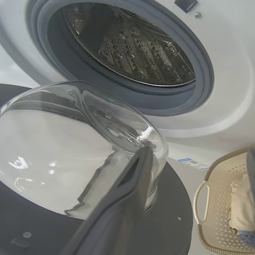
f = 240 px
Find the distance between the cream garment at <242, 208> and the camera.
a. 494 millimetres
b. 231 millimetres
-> a.
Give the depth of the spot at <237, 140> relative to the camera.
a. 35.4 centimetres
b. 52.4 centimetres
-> b.
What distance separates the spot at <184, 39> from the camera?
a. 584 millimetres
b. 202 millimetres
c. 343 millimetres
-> c.
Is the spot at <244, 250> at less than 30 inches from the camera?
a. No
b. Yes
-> b.
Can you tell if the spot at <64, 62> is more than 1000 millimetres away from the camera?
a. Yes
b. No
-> b.
